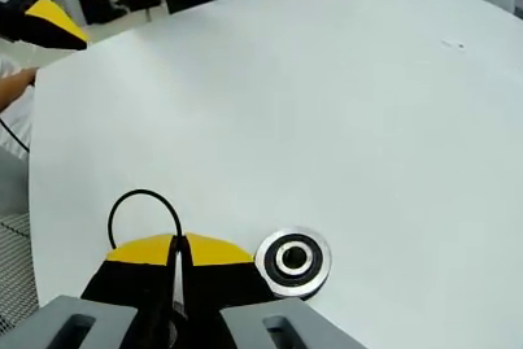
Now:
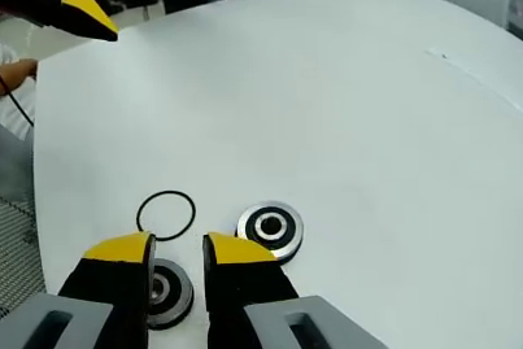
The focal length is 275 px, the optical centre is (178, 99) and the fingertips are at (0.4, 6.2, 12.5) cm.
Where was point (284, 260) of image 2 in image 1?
[308, 295]
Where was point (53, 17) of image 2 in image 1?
[22, 31]
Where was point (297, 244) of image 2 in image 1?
[324, 277]
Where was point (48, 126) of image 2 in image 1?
[44, 139]
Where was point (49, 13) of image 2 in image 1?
[18, 27]
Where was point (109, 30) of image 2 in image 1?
[79, 39]
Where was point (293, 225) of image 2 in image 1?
[320, 255]
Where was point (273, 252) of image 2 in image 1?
[296, 287]
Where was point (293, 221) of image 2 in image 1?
[320, 250]
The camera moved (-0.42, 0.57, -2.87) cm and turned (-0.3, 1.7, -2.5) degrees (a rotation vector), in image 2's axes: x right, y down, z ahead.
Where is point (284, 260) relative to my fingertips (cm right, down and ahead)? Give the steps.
Same point in image 1: (308, 295)
Lens distortion: too large to triangulate
Estimated depth ≈ 13.6 cm
Right of the camera ≈ 6.4 cm
Down from the camera ≈ 9.7 cm
Offset = (right, down, depth) − fingertips = (6.4, 9.7, 13.6) − (0.4, 6.2, 12.5) = (6.0, 3.5, 1.1) cm
Would closing now pinch that exact spot? no
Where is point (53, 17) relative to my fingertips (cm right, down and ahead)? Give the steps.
Same point in image 1: (22, 31)
Lens distortion: too large to triangulate
Estimated depth ≈ 17.0 cm
Right of the camera ≈ -8.6 cm
Down from the camera ≈ -5.6 cm
Offset = (right, down, depth) − fingertips = (-8.6, -5.6, 17.0) − (0.4, 6.2, 12.5) = (-9.0, -11.8, 4.5) cm
Would closing now pinch that exact spot? no
